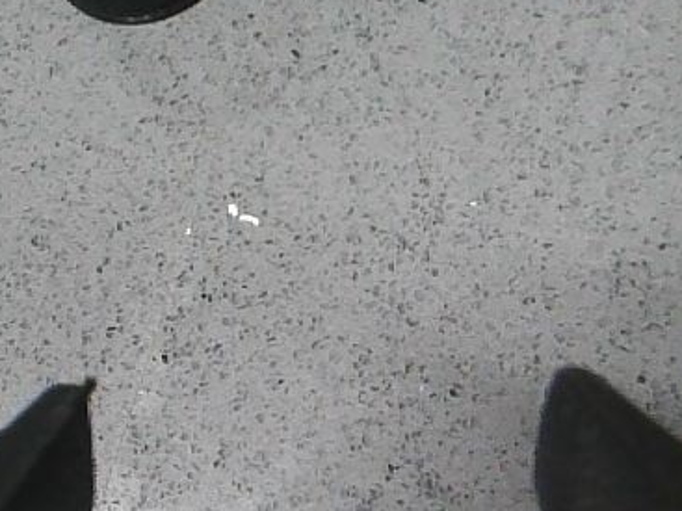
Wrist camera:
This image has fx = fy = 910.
point (365, 480) vs point (192, 134) farther:
point (192, 134)
point (454, 498) z distance from camera (cm):
28
camera-to-point (606, 23) distance (cm):
31
